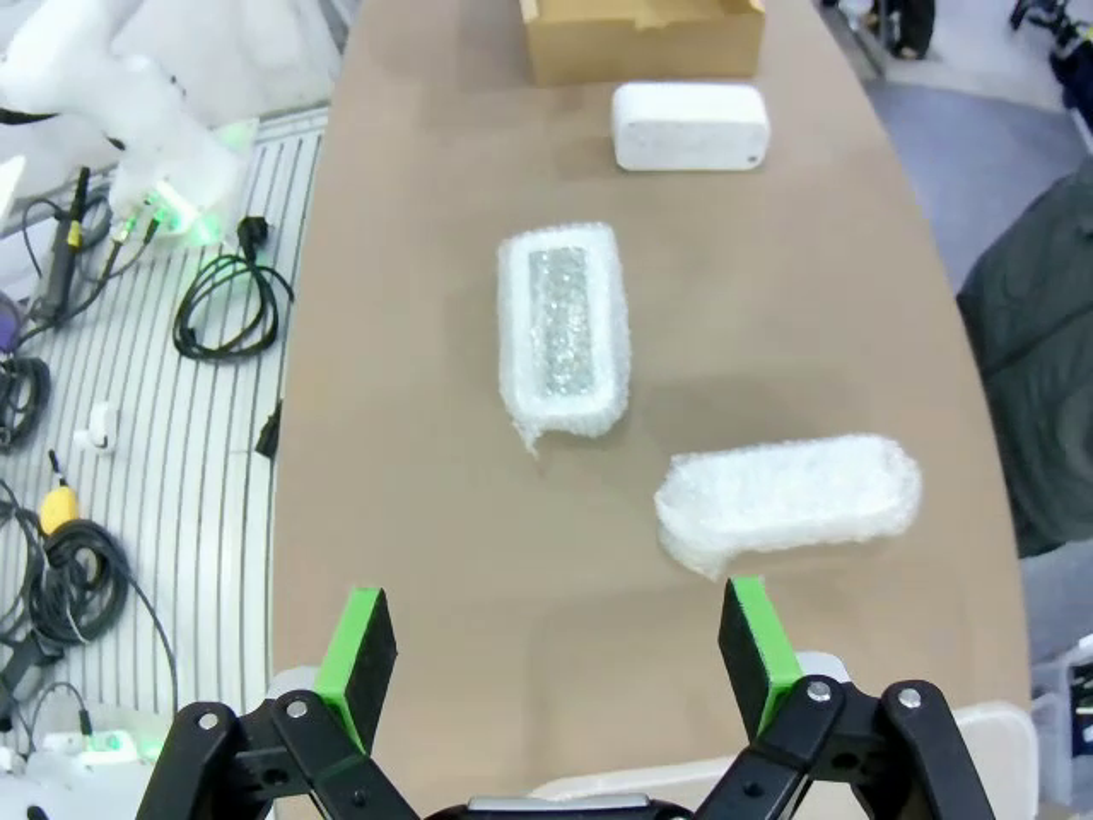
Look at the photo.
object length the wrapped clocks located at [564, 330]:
14.7 cm
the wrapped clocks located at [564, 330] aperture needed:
8.9 cm
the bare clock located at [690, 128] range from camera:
48.1 cm
